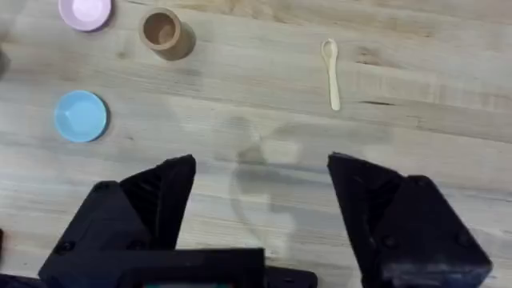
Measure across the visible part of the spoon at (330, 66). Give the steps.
True size ≈ 11.0 cm
Opposite edges: (329, 38), (332, 109)
Apparent size = √((332 - 329)² + (109 - 38)²) = 71 px
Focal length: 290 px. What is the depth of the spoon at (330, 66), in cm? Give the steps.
Distance from the camera = focal length × true size / apparent size = 290 × 11.0 / 71 = 44.9 cm
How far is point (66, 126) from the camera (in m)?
0.448
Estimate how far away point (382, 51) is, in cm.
46.0
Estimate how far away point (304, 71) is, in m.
0.458
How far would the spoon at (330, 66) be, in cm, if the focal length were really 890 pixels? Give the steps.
Distance from the camera = focal length × true size / apparent size = 890 × 11.0 / 71 = 137.9 cm
